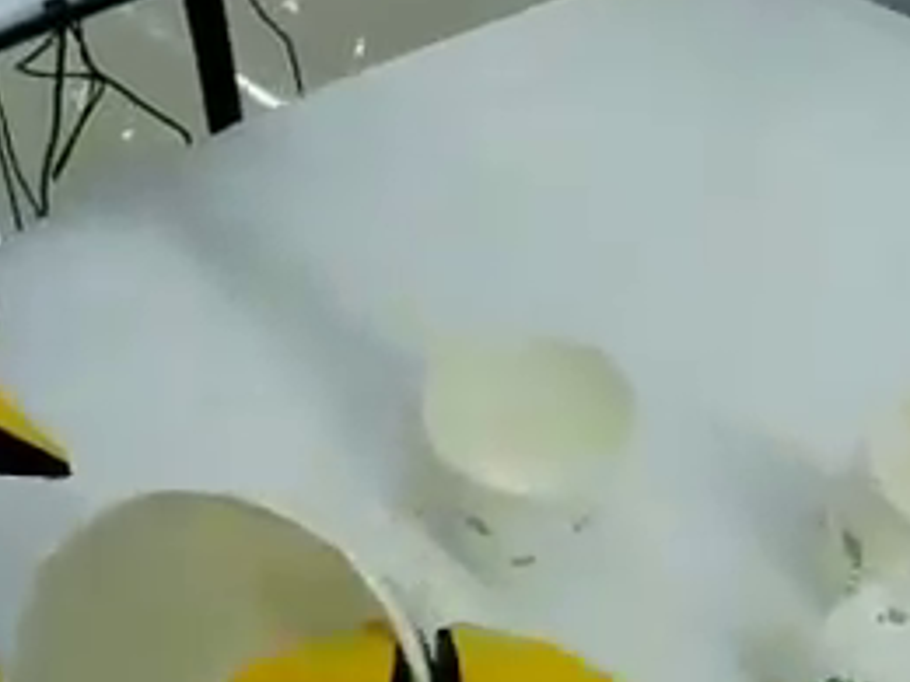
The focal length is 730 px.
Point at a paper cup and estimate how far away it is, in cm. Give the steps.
Pixel: (530, 417)
Edges: (428, 458), (624, 458)
Size in pixels = 624 − 428 = 196 px
Real size ≈ 6.4 cm
Depth = focal length × real size ÷ size in pixels = 730 × 6.4 ÷ 196 = 23.8 cm
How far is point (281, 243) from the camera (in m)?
0.445
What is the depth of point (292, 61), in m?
2.264
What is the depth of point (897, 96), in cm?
62.0
